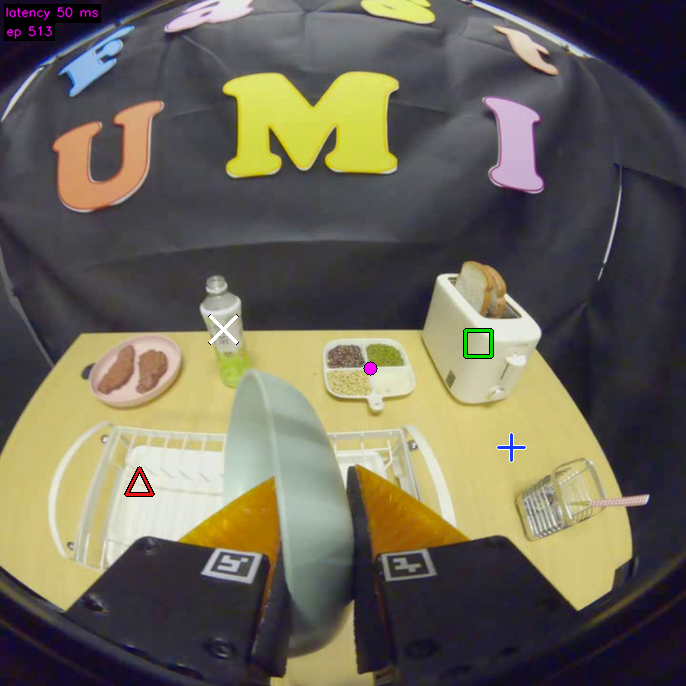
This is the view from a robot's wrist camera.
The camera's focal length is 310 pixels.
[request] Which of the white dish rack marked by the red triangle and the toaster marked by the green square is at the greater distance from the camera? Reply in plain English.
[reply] The toaster is farther.
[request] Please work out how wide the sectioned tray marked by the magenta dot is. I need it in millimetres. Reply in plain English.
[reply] It measures about 167 millimetres.
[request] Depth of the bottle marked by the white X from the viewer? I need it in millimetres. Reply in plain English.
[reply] Maybe 469 millimetres.
